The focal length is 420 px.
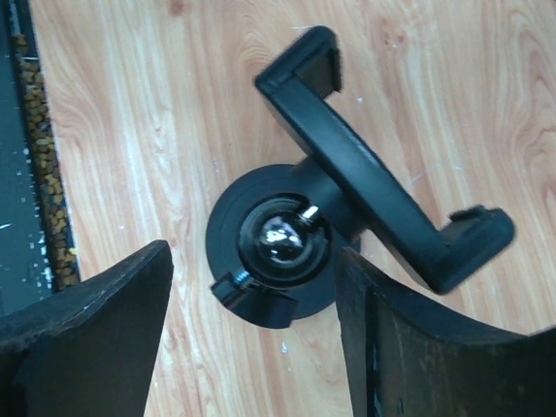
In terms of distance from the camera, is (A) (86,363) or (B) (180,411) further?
(B) (180,411)

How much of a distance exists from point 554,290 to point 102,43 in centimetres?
39.2

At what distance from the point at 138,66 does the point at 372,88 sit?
0.183m

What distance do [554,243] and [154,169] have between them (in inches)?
11.98

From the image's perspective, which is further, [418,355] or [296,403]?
[296,403]

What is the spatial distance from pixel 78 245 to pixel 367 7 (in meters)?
0.290

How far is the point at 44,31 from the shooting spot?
1.059 ft

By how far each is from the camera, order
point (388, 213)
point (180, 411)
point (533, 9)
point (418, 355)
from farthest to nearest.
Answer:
point (533, 9), point (180, 411), point (388, 213), point (418, 355)

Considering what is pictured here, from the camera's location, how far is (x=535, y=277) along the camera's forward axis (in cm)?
31.0

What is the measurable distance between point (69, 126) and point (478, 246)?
1.018 ft

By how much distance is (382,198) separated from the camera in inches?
4.01

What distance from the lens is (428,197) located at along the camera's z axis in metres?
0.314

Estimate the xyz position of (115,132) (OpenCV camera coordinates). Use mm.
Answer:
(-126, -59, 317)

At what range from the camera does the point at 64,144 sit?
1.038 ft

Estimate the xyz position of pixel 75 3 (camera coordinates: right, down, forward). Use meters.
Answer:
(-0.163, -0.165, 0.324)

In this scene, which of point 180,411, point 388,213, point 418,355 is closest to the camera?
point 418,355

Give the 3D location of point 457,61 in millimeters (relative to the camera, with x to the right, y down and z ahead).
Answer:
(138, -113, 321)

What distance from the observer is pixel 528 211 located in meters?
0.314

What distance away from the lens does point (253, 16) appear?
0.323 m

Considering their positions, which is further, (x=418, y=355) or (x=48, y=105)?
(x=48, y=105)

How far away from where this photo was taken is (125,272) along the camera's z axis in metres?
0.110

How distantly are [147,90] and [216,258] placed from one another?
14.1 centimetres

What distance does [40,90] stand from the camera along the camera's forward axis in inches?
12.91
